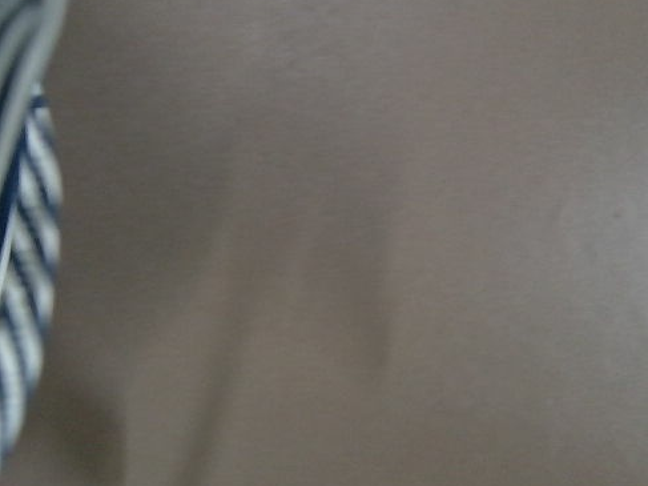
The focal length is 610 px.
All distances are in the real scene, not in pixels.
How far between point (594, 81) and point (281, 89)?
0.427 feet

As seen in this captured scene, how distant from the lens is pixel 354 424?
0.200 meters

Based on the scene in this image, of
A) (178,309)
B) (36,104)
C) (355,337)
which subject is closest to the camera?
(36,104)

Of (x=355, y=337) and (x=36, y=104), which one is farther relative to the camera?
(x=355, y=337)

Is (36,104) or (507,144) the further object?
(507,144)

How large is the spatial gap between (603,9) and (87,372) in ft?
0.733

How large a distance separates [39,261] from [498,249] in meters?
0.151

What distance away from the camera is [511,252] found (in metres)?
0.225

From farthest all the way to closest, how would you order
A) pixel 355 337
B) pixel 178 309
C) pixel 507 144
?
pixel 507 144 > pixel 355 337 > pixel 178 309

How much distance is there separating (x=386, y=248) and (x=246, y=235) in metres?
0.048

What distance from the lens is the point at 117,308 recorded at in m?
0.164

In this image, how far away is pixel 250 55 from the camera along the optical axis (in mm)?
176

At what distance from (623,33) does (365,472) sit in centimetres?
19.2

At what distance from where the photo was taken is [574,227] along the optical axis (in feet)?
0.781

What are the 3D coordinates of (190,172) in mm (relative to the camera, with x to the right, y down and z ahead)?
(-37, -20, 171)

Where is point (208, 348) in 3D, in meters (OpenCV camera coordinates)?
(-0.033, 0.030, 0.176)

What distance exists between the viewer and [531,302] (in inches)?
9.09

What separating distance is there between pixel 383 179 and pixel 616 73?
0.114 m

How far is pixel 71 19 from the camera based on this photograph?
6.04 inches

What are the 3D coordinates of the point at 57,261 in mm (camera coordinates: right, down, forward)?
(-69, 5, 156)

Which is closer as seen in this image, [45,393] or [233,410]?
[45,393]

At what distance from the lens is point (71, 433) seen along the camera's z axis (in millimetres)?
160

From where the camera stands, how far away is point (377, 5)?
19.4 centimetres
